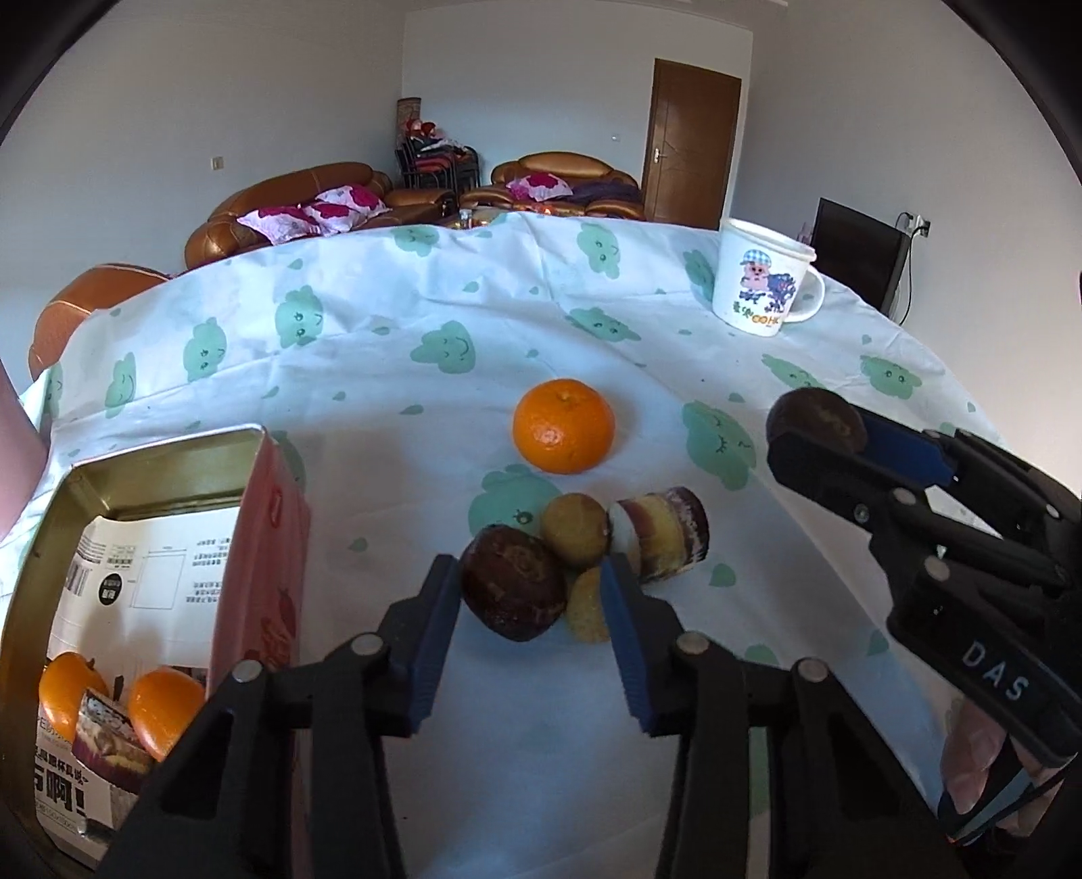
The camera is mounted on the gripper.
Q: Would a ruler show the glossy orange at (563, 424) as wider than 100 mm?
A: No
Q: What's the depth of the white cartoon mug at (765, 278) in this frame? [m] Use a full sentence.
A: The range from the camera to the white cartoon mug at (765, 278) is 0.298 m.
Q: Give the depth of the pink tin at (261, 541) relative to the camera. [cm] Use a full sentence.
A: The distance between the lens and the pink tin at (261, 541) is 11.4 cm.
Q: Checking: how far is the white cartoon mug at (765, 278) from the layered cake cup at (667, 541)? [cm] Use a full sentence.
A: In the real scene, the white cartoon mug at (765, 278) and the layered cake cup at (667, 541) are separated by 30.0 cm, point to point.
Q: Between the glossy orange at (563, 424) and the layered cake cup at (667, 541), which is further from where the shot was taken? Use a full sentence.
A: Depth comparison of the layered cake cup at (667, 541) and the glossy orange at (563, 424): the farther is the glossy orange.
